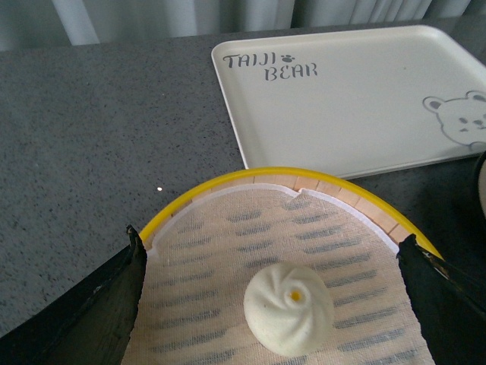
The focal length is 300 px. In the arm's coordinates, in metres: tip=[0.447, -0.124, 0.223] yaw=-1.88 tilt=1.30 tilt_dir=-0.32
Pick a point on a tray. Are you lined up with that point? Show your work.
Tray: at (342, 99)
Spot straight below the gripper: (248, 357)
Offset right in the image ≈ 0.125 m
Offset up in the image ≈ 0.301 m
Image right, in the arm's axes = (cos(yaw), sin(yaw)) = (cos(-1.88), sin(-1.88)) = (-0.304, -0.953)
Image up, in the arm's axes = (-sin(yaw), cos(yaw)) = (0.953, -0.304)
Move = offset right × image right + offset up × image up = 0.125 × (-0.304, -0.953) + 0.301 × (0.953, -0.304) = (0.249, -0.211) m
Goal = tip + move = (0.447, -0.124) + (0.249, -0.211) = (0.696, -0.335) m
Length of the move = √(0.249² + (-0.211)²) = 0.326 m
Lined up (within 0.02 m)? 0.326 ≥ 0.02, so no
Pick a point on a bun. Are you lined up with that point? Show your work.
Bun: at (288, 308)
Spot straight below the gripper: (248, 357)
Offset right in the image ≈ 0.022 m
Offset up in the image ≈ 0.016 m
Image right, in the arm's axes = (cos(yaw), sin(yaw)) = (cos(-1.88), sin(-1.88)) = (-0.304, -0.953)
Image up, in the arm's axes = (-sin(yaw), cos(yaw)) = (0.953, -0.304)
Move = offset right × image right + offset up × image up = 0.022 × (-0.304, -0.953) + 0.016 × (0.953, -0.304) = (0.009, -0.026) m
Goal = tip + move = (0.447, -0.124) + (0.009, -0.026) = (0.456, -0.150) m
Length of the move = √(0.009² + (-0.026)²) = 0.028 m
Lined up (within 0.02 m)? 0.028 ≥ 0.02, so no
